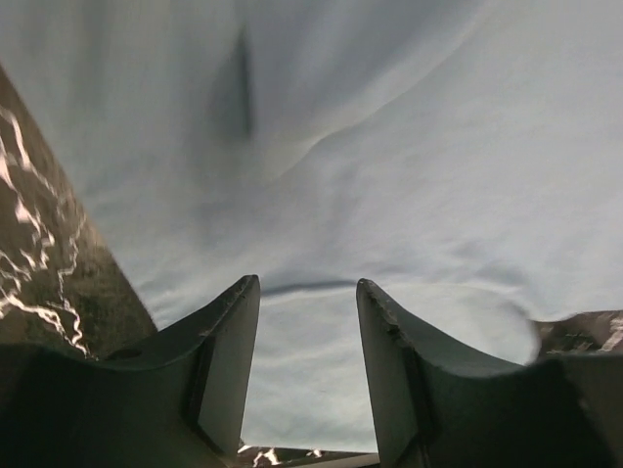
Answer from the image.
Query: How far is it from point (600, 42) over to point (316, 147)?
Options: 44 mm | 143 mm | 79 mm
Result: 143 mm
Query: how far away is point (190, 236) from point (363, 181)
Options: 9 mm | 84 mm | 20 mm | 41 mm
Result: 84 mm
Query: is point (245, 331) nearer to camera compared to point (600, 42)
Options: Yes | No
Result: Yes
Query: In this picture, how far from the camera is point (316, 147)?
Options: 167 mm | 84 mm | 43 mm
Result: 167 mm
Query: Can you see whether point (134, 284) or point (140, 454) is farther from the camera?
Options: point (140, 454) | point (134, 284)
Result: point (134, 284)
